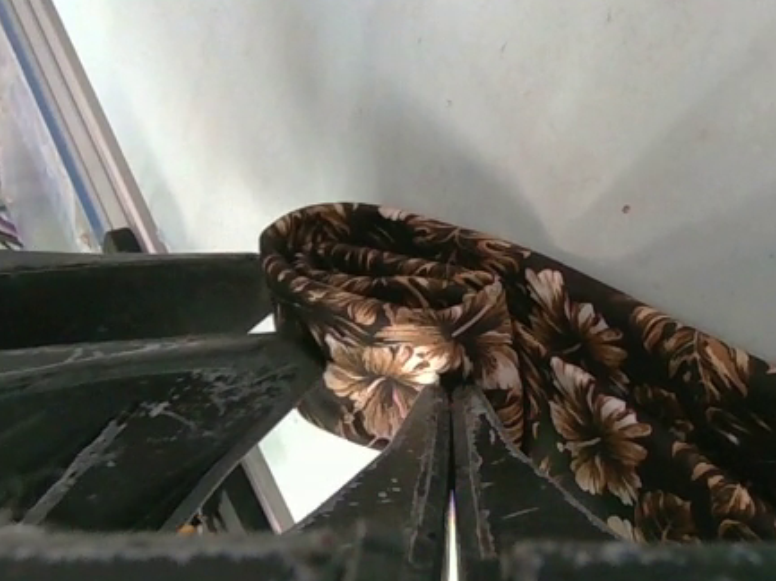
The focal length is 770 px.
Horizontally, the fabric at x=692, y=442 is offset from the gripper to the right.
